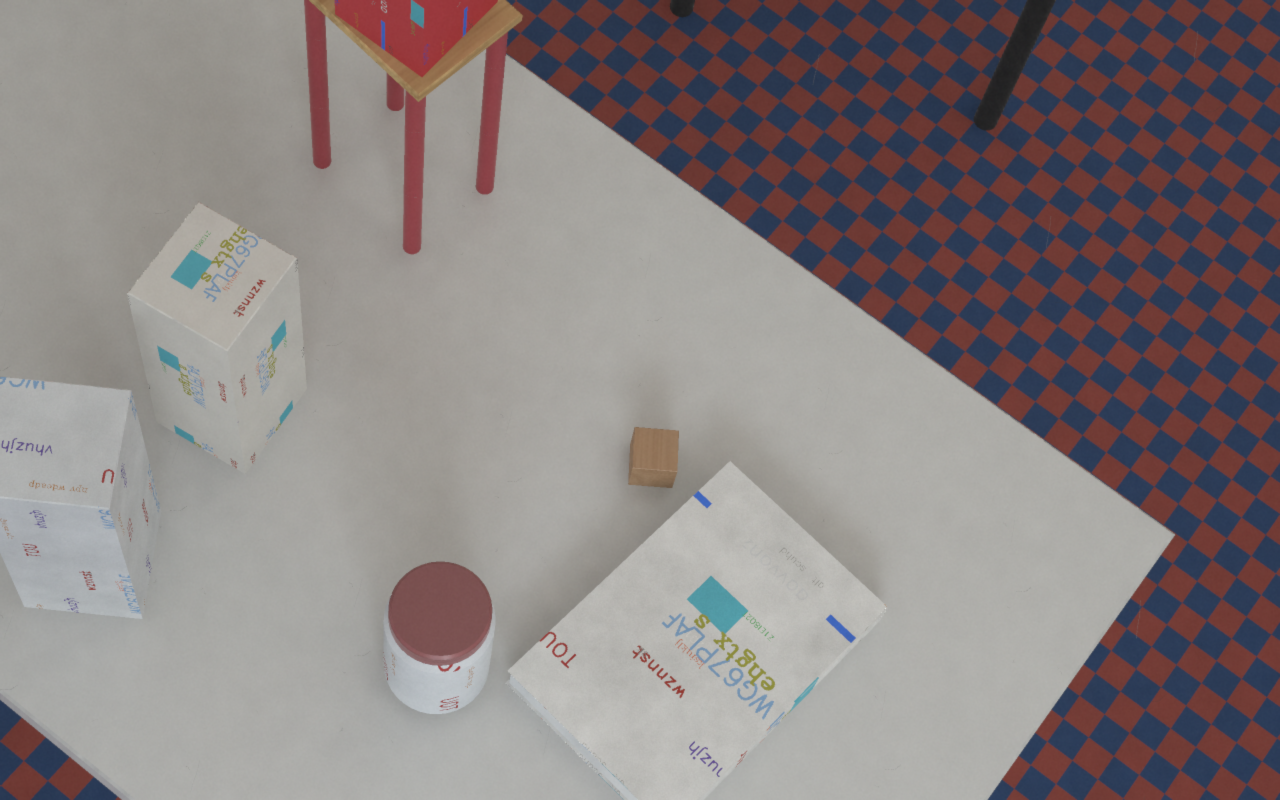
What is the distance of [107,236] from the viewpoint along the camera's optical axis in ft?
5.033

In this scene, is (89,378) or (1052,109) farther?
(1052,109)

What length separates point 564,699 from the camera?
1.407m

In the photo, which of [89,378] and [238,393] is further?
[89,378]

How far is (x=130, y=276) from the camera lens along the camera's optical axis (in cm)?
152.4

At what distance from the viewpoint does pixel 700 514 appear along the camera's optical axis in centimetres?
146.7

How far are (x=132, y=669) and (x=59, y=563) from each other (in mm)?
105

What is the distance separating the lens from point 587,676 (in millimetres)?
1415

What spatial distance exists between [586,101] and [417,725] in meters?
1.294

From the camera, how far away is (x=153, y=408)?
1.462m

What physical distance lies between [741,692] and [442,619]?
0.209 m

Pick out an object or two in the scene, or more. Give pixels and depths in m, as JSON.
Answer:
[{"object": "jar", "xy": [438, 637], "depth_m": 1.327}]

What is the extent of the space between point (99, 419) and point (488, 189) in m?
0.392

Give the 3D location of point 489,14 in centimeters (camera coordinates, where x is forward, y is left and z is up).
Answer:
(137.9, 9.2, 23.6)

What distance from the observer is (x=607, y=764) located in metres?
1.393

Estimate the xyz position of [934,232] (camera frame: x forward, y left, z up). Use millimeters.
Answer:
(2566, -335, 190)

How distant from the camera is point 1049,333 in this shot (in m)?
2.528

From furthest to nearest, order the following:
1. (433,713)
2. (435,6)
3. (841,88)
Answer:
(841,88), (433,713), (435,6)
